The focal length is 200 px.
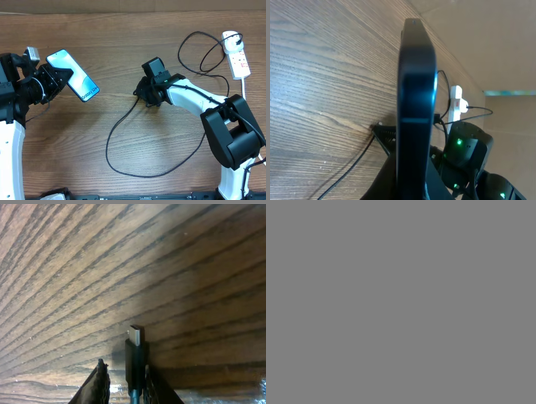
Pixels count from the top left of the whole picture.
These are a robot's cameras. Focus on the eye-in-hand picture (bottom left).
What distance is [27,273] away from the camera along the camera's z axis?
0.390 ft

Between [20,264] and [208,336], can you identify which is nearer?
[208,336]

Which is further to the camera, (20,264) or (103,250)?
(20,264)

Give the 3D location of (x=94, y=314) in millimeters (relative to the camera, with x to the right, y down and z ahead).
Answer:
(-20, 5, 103)

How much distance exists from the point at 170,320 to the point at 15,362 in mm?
143

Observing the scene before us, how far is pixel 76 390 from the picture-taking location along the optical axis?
5.27 inches

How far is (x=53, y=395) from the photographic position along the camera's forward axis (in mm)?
151

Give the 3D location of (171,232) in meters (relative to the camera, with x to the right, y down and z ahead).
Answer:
(0.014, -0.026, 0.073)

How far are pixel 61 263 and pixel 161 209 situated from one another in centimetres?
5.8

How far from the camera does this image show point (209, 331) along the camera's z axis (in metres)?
0.078

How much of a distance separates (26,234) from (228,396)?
0.127 m

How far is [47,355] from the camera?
5.38 inches

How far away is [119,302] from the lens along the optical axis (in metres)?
0.093

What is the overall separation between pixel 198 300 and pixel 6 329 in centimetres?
14.6

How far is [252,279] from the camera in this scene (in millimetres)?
65

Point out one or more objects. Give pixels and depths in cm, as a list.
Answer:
- charger (135, 354): 9.1 cm

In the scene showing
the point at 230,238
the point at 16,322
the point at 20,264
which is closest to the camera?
the point at 230,238

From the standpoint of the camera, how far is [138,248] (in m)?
0.081
